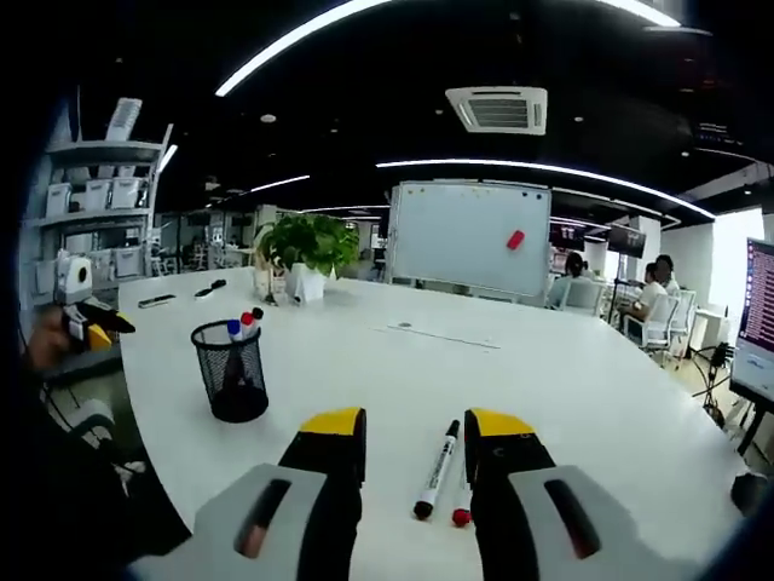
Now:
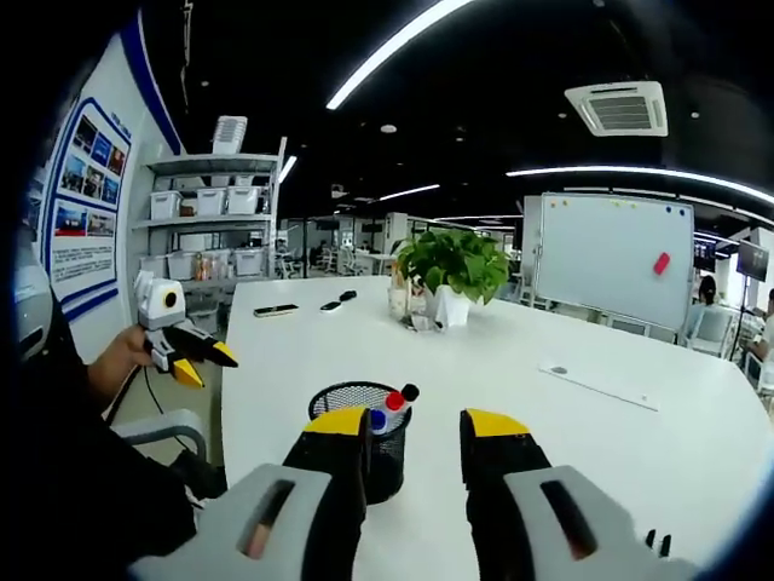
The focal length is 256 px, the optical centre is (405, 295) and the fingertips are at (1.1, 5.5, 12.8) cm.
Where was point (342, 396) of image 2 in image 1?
[209, 336]
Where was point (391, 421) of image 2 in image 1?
[244, 333]
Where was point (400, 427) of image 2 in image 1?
[252, 340]
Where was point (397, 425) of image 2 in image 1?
[248, 336]
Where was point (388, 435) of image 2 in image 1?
[244, 343]
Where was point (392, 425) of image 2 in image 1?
[244, 336]
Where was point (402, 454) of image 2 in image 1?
[260, 372]
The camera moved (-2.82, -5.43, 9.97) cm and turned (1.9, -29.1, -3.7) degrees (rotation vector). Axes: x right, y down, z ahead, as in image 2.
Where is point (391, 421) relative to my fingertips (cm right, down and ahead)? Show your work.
Match in image 1: (244, 333)
Lens distortion: too large to triangulate
Depth ≈ 17.2 cm
Right of the camera ≈ -1.1 cm
Down from the camera ≈ 9.3 cm
From the fingertips = (right, down, depth) - fingertips = (-1.1, 9.3, 17.2) - (1.1, 5.5, 12.8) = (-2.2, 3.8, 4.4) cm
Would closing now pinch that exact spot? no
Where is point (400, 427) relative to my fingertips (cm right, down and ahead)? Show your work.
Match in image 1: (252, 340)
Lens distortion: too large to triangulate
Depth ≈ 17.7 cm
Right of the camera ≈ -0.4 cm
Down from the camera ≈ 10.1 cm
From the fingertips = (right, down, depth) - fingertips = (-0.4, 10.1, 17.7) - (1.1, 5.5, 12.8) = (-1.5, 4.6, 4.9) cm
Would closing now pinch that exact spot? no
